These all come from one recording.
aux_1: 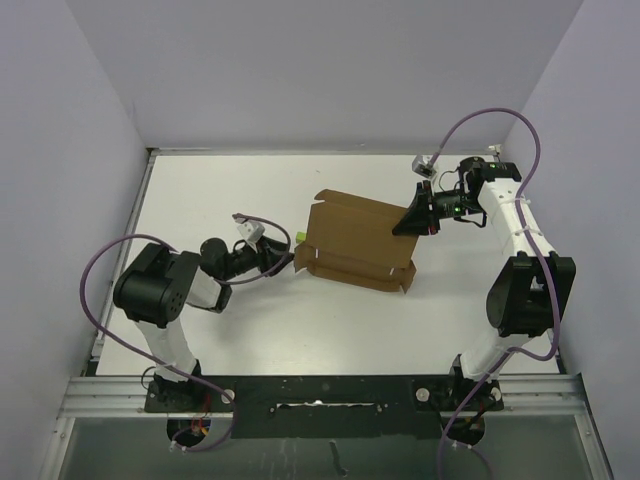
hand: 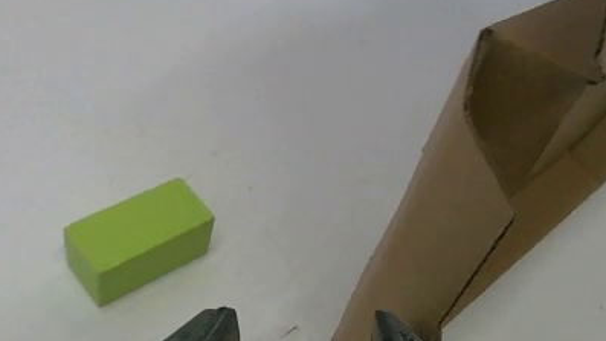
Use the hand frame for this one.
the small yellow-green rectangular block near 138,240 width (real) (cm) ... 3.2
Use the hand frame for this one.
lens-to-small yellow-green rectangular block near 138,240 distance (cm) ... 21.9
